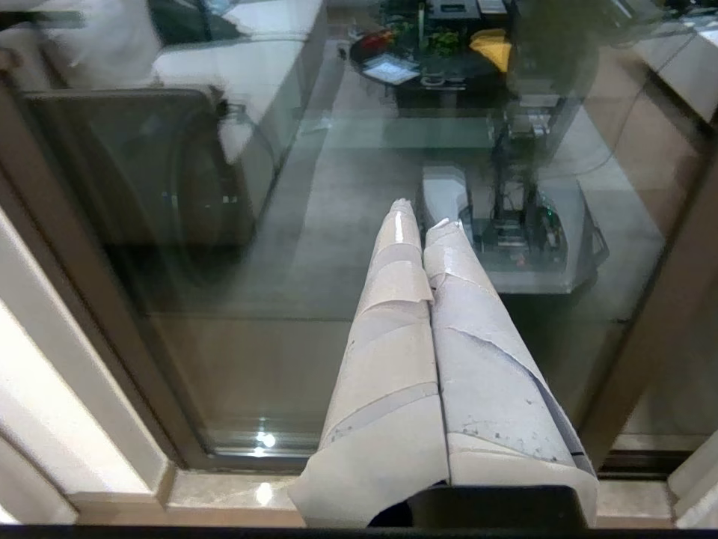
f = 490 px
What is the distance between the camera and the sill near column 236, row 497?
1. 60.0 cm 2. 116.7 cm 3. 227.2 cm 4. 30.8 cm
2
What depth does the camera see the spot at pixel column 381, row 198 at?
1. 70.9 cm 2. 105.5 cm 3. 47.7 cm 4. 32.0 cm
1
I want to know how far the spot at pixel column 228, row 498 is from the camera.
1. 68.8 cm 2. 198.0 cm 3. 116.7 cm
3
